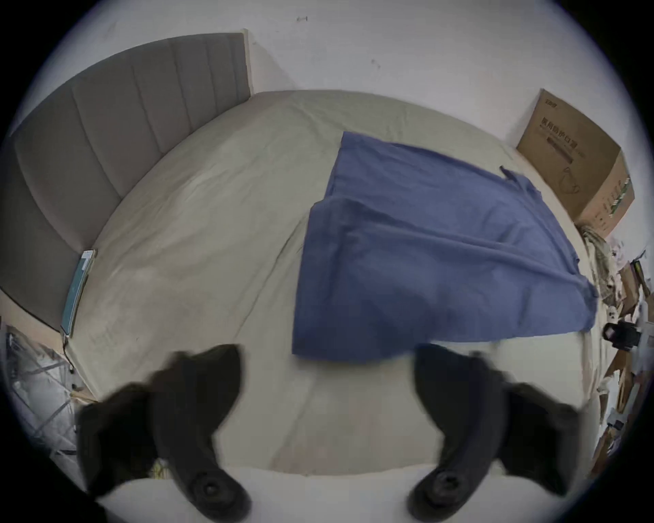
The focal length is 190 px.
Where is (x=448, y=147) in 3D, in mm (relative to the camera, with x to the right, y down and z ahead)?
(308, -293, 372)

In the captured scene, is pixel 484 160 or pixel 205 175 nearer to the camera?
pixel 205 175

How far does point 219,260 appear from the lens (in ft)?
0.59

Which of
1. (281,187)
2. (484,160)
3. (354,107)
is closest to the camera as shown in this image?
(281,187)

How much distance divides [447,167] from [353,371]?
0.37m

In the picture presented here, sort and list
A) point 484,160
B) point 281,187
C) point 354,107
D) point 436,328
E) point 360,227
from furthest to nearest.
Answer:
1. point 354,107
2. point 484,160
3. point 281,187
4. point 360,227
5. point 436,328

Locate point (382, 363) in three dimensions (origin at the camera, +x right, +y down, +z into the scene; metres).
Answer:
(0.044, 0.081, 0.138)

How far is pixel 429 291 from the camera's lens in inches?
6.31

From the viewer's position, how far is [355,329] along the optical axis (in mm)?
146

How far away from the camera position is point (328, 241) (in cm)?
18.1

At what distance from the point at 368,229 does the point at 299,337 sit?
12.6 centimetres

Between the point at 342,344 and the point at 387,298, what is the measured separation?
53 millimetres

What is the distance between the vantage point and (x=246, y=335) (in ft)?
0.48

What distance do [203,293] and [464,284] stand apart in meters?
0.26

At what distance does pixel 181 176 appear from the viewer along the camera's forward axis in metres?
0.27

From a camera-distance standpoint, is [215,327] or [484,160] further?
[484,160]

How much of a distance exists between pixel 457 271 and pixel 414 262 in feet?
0.18

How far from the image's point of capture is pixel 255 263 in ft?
0.59

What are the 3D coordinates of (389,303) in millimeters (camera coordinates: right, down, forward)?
(52, 34, 154)

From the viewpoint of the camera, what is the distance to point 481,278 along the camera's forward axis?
0.562ft

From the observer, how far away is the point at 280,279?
0.571 ft

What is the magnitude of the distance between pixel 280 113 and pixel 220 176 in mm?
326

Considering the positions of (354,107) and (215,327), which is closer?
(215,327)
